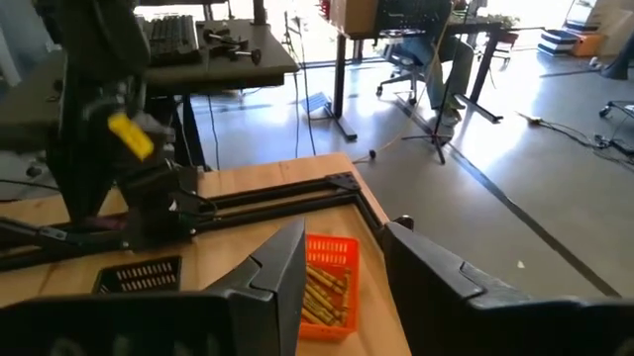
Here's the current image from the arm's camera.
**which one is more distant point (162, 93) or point (141, 178)**
point (162, 93)

**which one is more distant point (555, 213) or point (380, 95)**
point (380, 95)

**which one is more distant point (558, 175) or point (171, 259)**
point (558, 175)

**Between point (601, 66) and point (171, 259), what's the distance? Use m.**
about 5.33 metres

**Point (601, 66) is how far from the camera? Use m.**
about 4.00 metres

